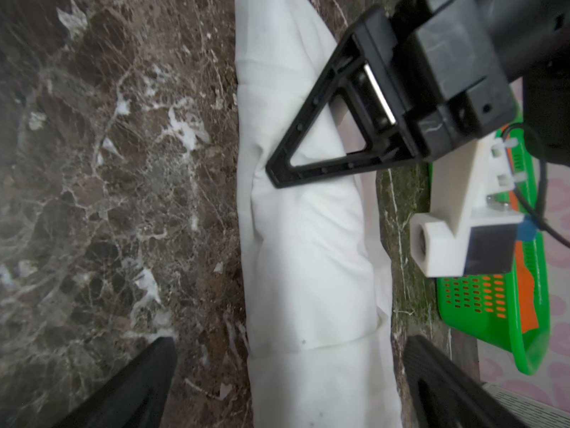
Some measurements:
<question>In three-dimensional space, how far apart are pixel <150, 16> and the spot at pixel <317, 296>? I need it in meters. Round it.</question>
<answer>0.19</answer>
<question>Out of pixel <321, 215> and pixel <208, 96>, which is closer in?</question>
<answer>pixel <321, 215></answer>
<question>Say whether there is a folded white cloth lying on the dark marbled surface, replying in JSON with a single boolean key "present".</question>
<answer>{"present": true}</answer>
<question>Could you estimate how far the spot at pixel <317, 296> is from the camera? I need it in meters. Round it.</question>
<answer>0.14</answer>
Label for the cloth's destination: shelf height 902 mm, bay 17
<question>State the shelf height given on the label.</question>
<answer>902 mm</answer>
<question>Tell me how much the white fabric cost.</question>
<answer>Can't tell from the photo</answer>
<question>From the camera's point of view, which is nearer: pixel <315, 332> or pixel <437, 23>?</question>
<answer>pixel <437, 23></answer>
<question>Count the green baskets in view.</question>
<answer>One green basket</answer>
